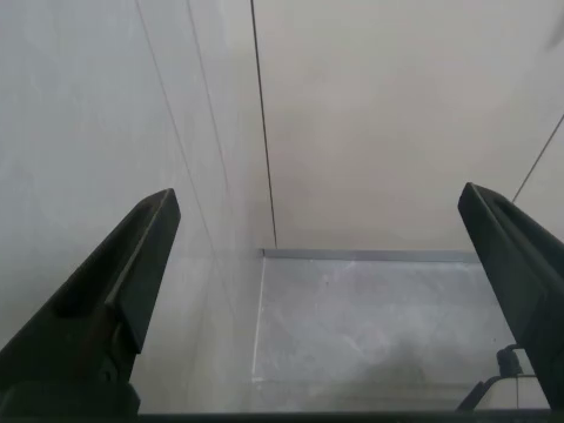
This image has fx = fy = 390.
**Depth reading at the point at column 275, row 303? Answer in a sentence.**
The camera is 75.7cm from the point at column 275, row 303.

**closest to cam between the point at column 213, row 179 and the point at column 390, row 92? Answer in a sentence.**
It's the point at column 213, row 179.

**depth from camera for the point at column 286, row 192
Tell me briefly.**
Roughly 60.5cm.

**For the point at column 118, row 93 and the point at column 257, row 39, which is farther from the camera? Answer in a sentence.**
That's the point at column 257, row 39.

